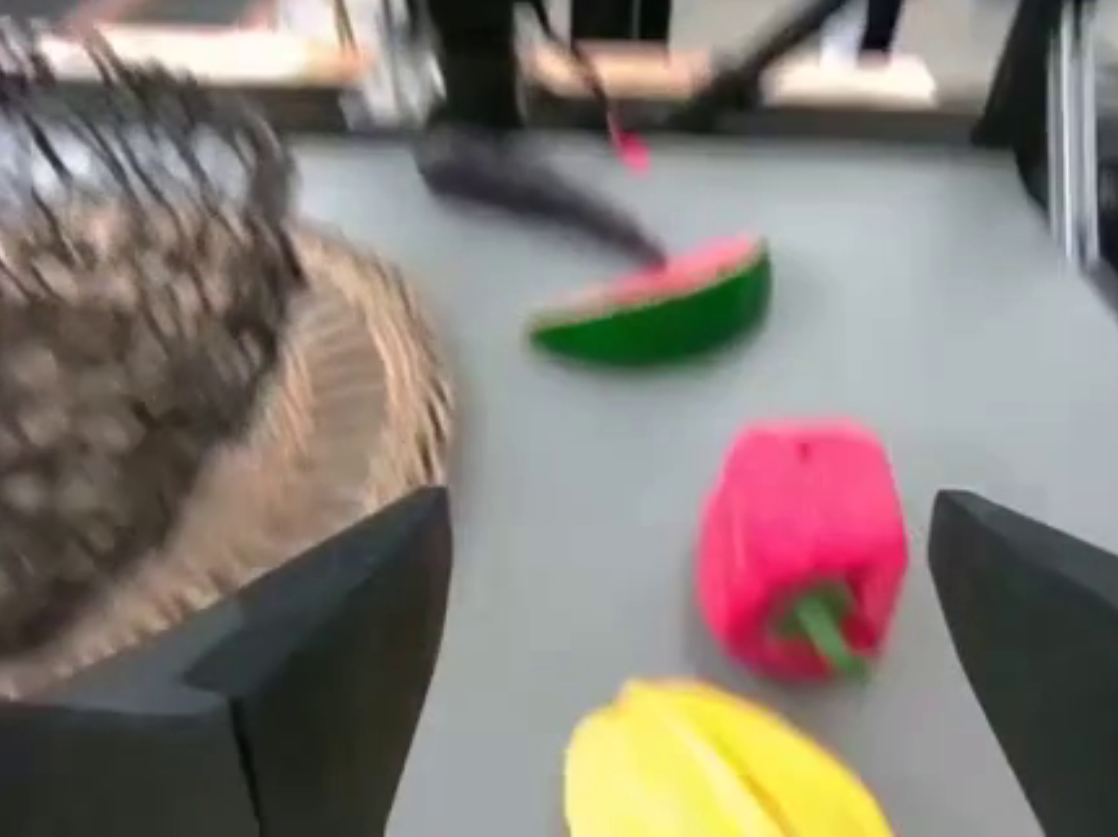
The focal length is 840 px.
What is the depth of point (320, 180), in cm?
49.9
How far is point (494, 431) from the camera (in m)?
0.361
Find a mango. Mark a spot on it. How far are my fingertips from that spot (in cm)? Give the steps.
Where the fingertips would meet: pixel (697, 525), depth ~ 11.0 cm
Mango: pixel (719, 765), depth ~ 21.0 cm
Ahead = object depth - fingertip depth = 21.0 - 11.0 = 10.0 cm
Right of the fingertips ~ 1.5 cm
Down from the fingertips ~ 7.8 cm
Straight-line distance = sqrt(ahead**2 + right**2 + down**2) = sqrt(10.0**2 + 1.5**2 + 7.8**2) = 12.8 cm
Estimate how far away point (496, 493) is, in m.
0.335
